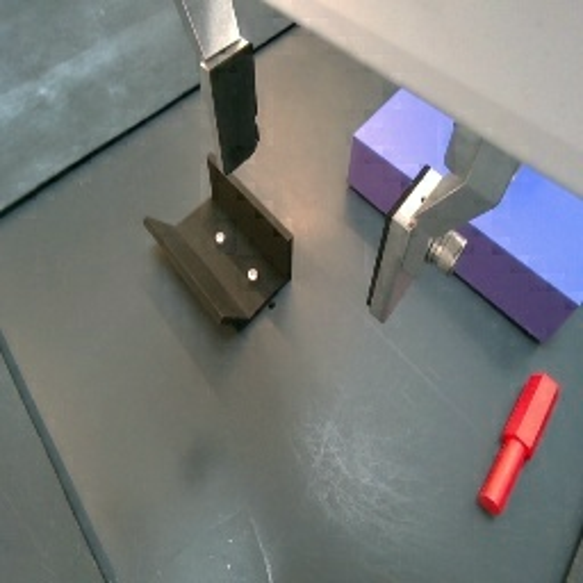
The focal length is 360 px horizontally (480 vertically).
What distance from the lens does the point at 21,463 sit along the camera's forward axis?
0.261 meters

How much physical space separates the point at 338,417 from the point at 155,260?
21.6cm

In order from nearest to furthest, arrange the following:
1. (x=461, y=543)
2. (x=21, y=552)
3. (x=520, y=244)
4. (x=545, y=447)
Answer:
(x=21, y=552) → (x=461, y=543) → (x=545, y=447) → (x=520, y=244)

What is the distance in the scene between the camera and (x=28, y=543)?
0.756ft

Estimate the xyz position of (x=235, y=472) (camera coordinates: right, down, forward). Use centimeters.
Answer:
(-3.8, 10.6, 27.6)

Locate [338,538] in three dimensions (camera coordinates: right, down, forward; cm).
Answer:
(3.9, 13.5, 25.6)

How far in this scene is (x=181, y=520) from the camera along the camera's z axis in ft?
0.855

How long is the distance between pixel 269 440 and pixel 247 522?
0.158 ft

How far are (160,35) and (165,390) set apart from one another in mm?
361

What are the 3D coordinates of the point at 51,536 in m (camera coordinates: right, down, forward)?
(-0.160, 0.126, 0.241)

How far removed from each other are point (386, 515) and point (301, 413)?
8.6 cm

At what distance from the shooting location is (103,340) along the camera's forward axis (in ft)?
1.065

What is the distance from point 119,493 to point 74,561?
41mm

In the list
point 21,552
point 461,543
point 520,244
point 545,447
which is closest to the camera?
point 21,552

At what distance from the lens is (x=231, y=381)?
30.8 cm

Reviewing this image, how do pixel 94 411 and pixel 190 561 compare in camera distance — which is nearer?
pixel 190 561

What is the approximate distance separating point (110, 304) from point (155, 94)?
236mm

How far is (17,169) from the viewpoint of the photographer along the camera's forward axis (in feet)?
1.286

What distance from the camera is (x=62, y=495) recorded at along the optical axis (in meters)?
0.265

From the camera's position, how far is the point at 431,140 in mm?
368

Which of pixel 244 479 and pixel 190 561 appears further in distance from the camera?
pixel 244 479

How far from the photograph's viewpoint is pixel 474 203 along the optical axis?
0.295ft
